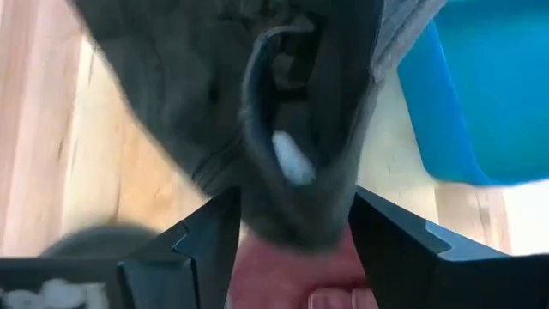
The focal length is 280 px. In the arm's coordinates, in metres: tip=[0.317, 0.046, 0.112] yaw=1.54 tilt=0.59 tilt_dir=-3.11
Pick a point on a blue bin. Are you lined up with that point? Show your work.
Blue bin: at (473, 68)
Where the gripper would land: (292, 212)
Offset right in the picture ≈ 0.169 m
Offset up in the picture ≈ 0.129 m
Picture right, in the arm's axes = (cos(yaw), sin(yaw)) = (cos(1.54), sin(1.54)) = (0.031, 1.000)
Picture up, in the arm's axes = (-sin(yaw), cos(yaw)) = (-1.000, 0.031)
Move = offset right × picture right + offset up × picture up = 0.169 × (0.031, 1.000) + 0.129 × (-1.000, 0.031) = (-0.124, 0.173) m
Goal = tip + move = (0.317, 0.046) + (-0.124, 0.173) = (0.193, 0.219) m
Length of the move = √((-0.124)² + 0.173²) = 0.213 m
Lined up (within 0.02 m)? 0.213 ≥ 0.02, so no
